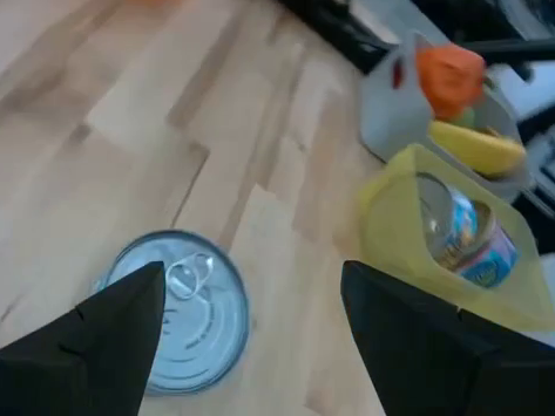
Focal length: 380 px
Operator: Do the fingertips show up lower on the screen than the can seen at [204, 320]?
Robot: no
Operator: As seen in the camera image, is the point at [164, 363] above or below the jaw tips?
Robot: below
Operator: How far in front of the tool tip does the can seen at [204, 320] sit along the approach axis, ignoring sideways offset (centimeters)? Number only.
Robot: 7.7
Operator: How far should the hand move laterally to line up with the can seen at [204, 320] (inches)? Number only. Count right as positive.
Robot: -0.8
